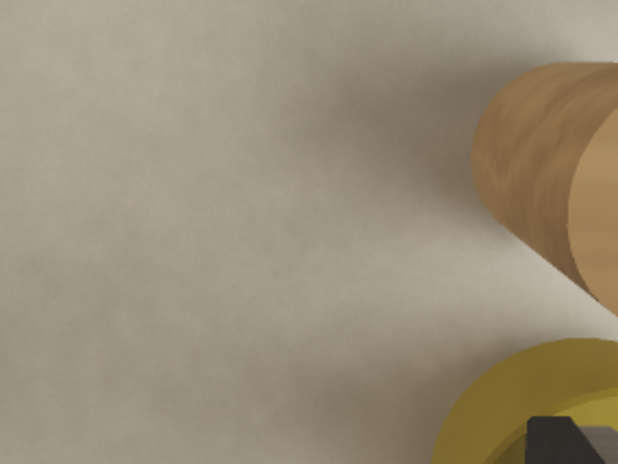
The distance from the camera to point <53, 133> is 12.9 centimeters.
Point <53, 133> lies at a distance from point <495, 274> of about 6.6 centimeters.
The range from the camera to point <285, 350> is 13.6 centimeters.
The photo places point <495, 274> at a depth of 13.4 centimeters.
